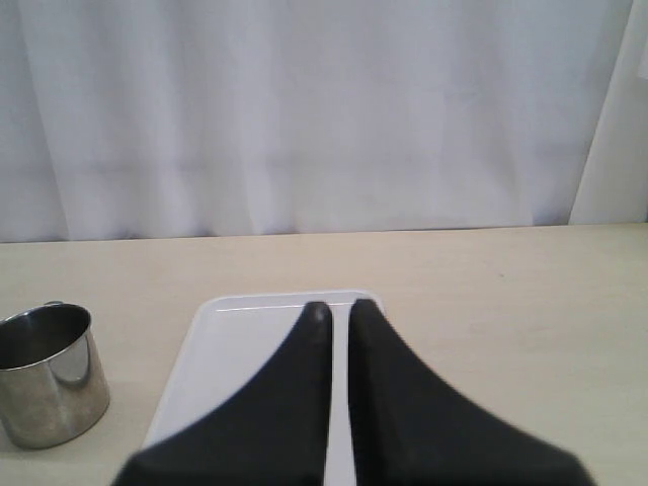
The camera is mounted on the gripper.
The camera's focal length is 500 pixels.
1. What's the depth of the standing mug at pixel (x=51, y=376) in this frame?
36.5 cm
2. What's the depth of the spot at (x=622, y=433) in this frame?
38.3 cm
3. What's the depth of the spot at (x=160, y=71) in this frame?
63.7 cm
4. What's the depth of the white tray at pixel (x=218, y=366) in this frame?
46.9 cm
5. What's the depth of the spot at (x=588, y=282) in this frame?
59.1 cm
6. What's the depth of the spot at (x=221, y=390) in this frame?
44.0 cm
